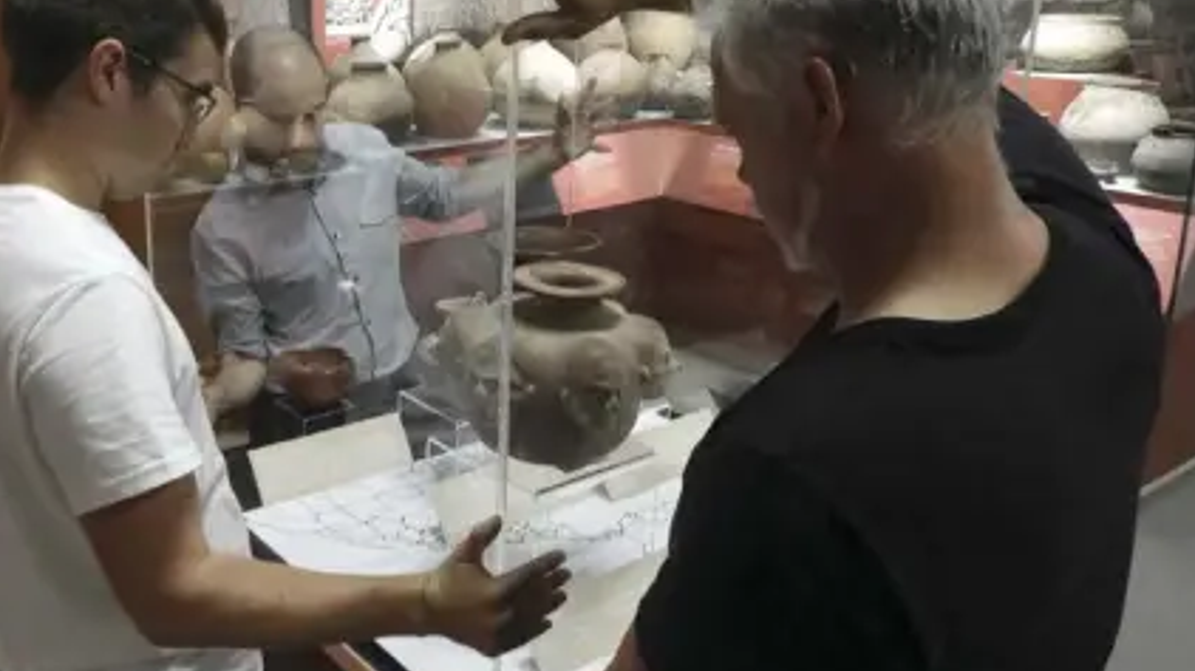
The white paper layout sheet seen at x=420, y=547 and the large ceramic jar seen at x=556, y=363 sit about 0.38 meters from each other.
Of the white t-shirt seen at x=63, y=454 and the white paper layout sheet seen at x=420, y=547, the more remote from the camera is the white paper layout sheet.
The distance from the camera to the large ceramic jar seen at x=556, y=363 comes out to 1.90 meters.
In camera coordinates, point x=935, y=77 has a depth of 1.28 meters.
Judging by eye, point x=774, y=649 is 1.24 meters from the camera.
In this image, the depth of point x=638, y=494 is roughly 2.08 meters.
